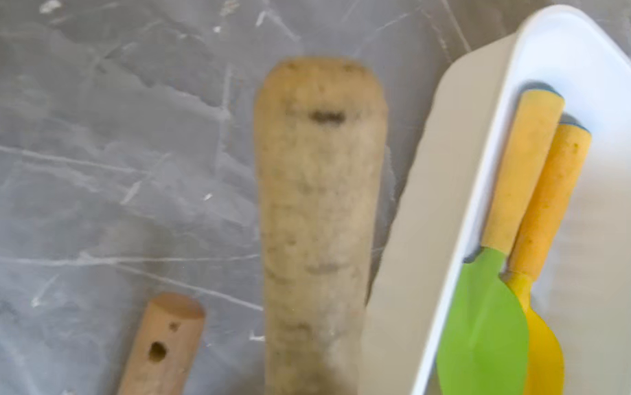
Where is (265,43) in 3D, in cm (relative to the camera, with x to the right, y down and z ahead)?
(-2.5, -7.1, 22.3)

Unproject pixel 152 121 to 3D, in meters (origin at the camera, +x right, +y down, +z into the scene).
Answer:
(-0.072, -0.031, 0.197)

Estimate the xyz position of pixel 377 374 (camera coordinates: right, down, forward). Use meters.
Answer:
(0.028, 0.076, 0.218)

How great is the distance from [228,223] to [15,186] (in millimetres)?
88

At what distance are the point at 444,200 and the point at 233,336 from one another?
11.7cm

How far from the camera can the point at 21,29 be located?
0.562 ft

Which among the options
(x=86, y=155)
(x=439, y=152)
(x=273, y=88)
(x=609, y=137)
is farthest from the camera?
(x=609, y=137)

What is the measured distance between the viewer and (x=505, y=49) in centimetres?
22.2

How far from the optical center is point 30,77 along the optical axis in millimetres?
174

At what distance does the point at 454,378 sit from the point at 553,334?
77 millimetres

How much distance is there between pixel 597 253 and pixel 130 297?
0.28 metres

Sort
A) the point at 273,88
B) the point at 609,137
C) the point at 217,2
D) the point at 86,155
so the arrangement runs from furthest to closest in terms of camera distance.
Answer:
the point at 609,137, the point at 217,2, the point at 86,155, the point at 273,88

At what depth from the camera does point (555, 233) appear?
0.30m

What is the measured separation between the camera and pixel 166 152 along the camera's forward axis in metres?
0.20

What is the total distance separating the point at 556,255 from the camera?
325 millimetres

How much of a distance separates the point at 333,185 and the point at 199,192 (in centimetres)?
15.1

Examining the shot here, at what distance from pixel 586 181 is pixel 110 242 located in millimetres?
306

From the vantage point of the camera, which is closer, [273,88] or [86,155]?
[273,88]

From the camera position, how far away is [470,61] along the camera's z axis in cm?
24.8

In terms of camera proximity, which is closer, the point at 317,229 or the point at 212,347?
the point at 317,229

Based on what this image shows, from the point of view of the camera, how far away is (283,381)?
0.260ft

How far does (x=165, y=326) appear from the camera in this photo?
0.545 ft

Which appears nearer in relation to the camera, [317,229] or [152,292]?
[317,229]
